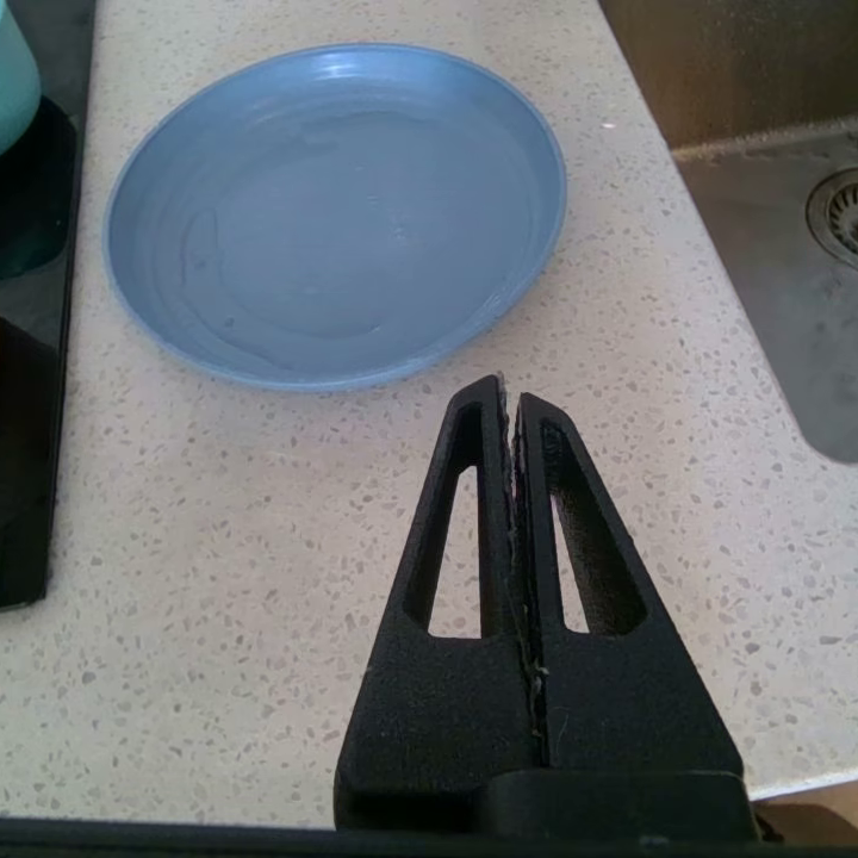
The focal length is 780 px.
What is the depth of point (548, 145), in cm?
34.0
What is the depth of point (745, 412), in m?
0.298
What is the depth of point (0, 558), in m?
0.284
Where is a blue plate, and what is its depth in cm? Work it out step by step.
Pixel: (337, 200)
Endpoints: (105, 240), (565, 194)
Apparent span = √((565 - 105)² + (240 - 194)²) = 462 px
Physical span ≈ 19.5 cm
Distance from the camera = focal length × physical span / apparent span = 780 × 19.5 / 462 = 32.9 cm
